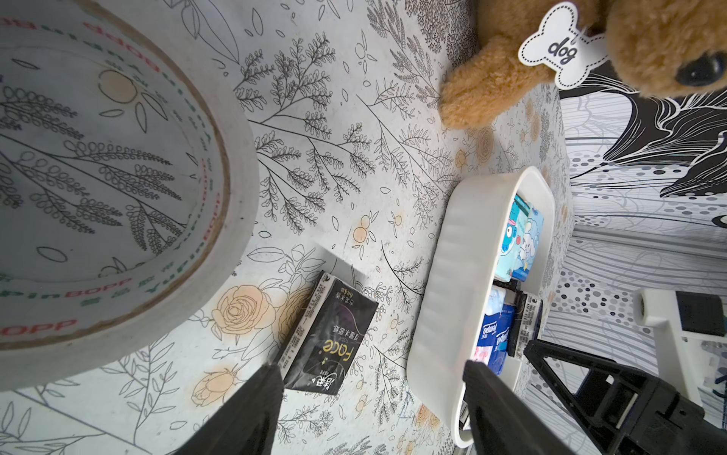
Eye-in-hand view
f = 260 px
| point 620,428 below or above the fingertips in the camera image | below |
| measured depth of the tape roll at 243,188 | 90 millimetres |
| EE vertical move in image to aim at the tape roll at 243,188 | up |
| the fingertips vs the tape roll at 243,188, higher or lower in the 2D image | lower |
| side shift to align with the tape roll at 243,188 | left: 44 millimetres |
